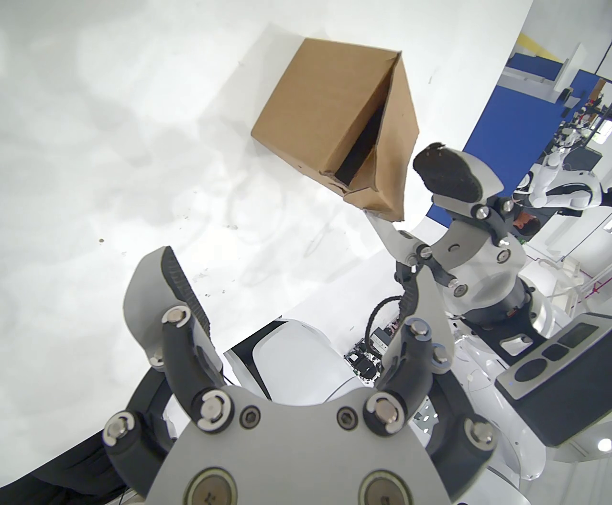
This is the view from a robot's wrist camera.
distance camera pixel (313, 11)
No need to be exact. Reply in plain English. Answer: Estimated at 6 inches.
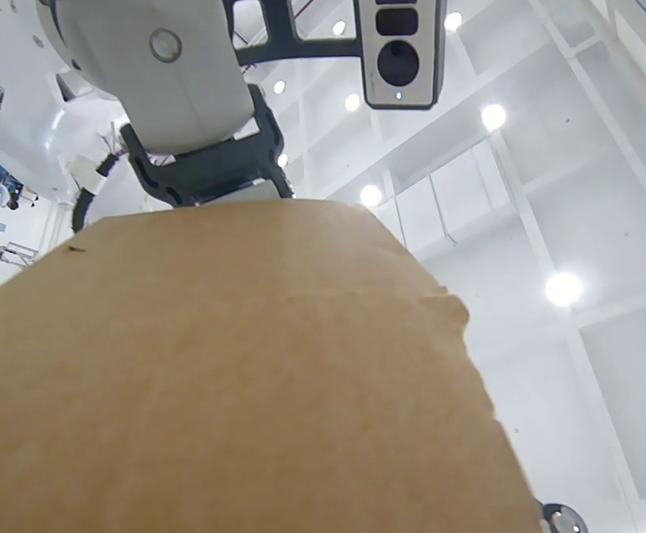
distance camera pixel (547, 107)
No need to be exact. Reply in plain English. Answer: Estimated at 196 inches.
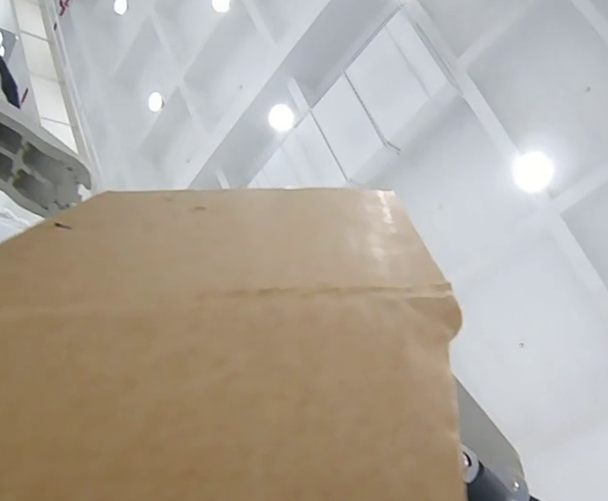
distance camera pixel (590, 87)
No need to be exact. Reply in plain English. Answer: Estimated at 161 inches.
